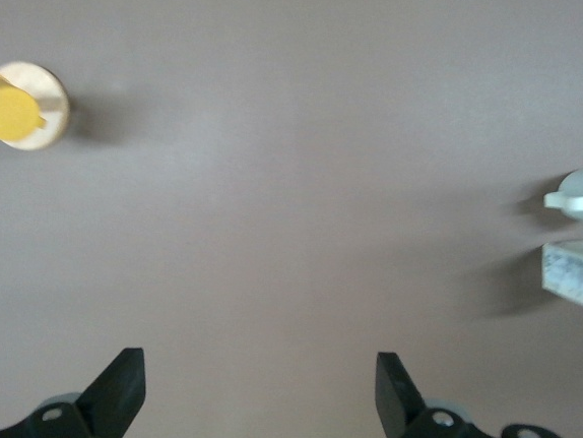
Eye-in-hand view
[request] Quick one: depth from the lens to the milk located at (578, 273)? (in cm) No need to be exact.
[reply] Approx. 55 cm.
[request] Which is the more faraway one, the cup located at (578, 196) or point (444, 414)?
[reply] The cup located at (578, 196).
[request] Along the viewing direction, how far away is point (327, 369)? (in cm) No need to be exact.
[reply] Approx. 65 cm.
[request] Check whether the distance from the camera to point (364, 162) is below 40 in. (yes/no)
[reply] Yes.
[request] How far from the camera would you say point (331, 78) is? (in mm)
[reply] Approx. 594 mm.
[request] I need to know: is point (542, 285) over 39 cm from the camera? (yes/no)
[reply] Yes.
